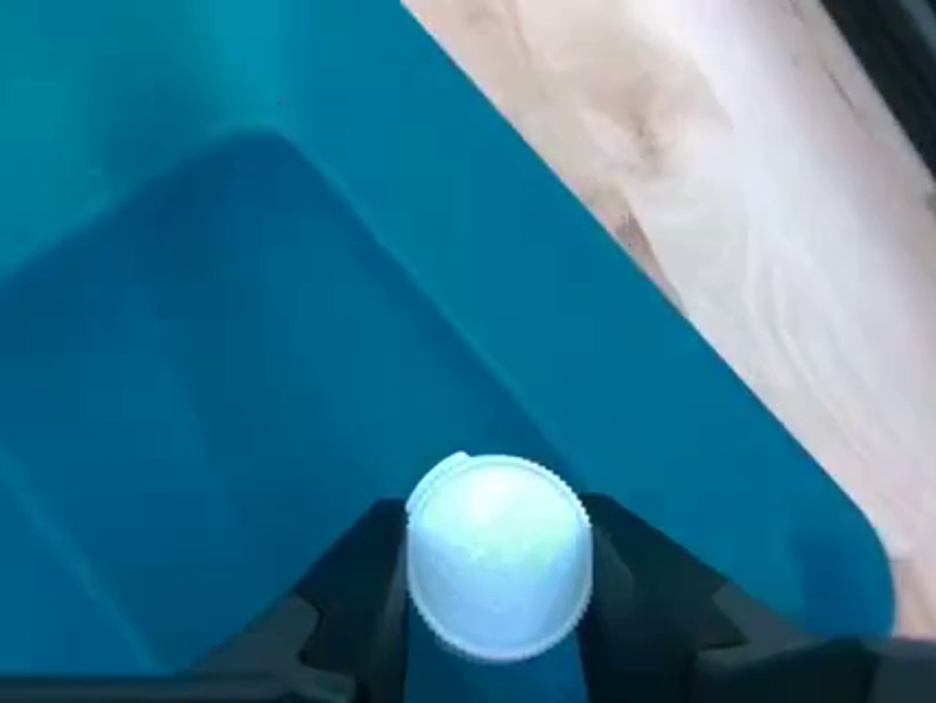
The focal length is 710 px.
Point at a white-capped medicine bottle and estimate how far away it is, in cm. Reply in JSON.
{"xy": [497, 556], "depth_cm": 9.0}
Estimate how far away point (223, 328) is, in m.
0.186
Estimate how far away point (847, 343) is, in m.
0.217
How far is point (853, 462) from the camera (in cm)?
20.8
